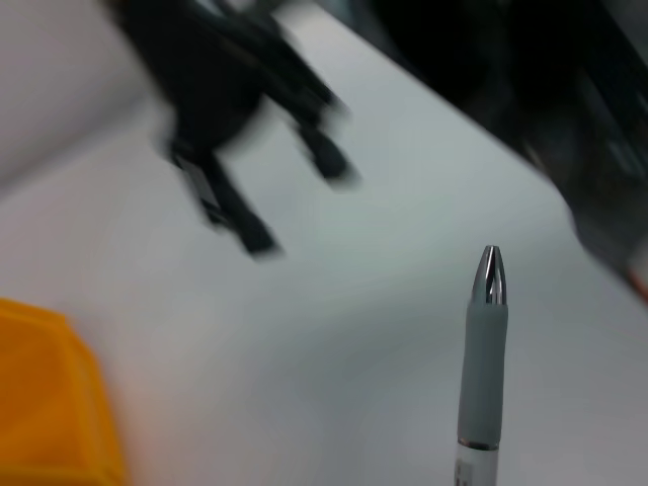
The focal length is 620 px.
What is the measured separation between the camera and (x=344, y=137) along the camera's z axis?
45.6 cm

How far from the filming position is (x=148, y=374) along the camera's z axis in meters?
0.400

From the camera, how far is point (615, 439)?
0.996ft

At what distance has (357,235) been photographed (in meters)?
0.399

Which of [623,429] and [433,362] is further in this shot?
[433,362]

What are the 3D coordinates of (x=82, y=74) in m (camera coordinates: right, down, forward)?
(-0.227, -0.166, 0.602)

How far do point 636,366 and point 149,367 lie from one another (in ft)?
0.933

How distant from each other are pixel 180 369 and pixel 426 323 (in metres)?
0.158

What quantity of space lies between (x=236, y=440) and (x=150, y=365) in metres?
0.082

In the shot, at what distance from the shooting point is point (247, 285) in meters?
0.407

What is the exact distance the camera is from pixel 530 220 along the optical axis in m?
0.367

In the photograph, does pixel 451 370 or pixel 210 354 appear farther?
pixel 210 354

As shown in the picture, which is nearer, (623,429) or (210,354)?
(623,429)

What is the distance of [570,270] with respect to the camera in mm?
347

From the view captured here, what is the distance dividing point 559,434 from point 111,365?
0.279 m

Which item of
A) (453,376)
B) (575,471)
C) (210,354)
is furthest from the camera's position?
(210,354)

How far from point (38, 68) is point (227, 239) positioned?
294 mm

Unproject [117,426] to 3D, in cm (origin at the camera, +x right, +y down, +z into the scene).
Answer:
(-12.5, 11.4, 39.1)

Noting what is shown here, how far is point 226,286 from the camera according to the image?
41.2 centimetres

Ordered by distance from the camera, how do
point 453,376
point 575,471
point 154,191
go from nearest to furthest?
1. point 575,471
2. point 453,376
3. point 154,191

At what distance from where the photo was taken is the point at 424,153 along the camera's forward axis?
425 mm

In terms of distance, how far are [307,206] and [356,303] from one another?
0.296ft

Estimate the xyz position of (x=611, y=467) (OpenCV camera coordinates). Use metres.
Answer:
(0.141, 0.106, 0.299)
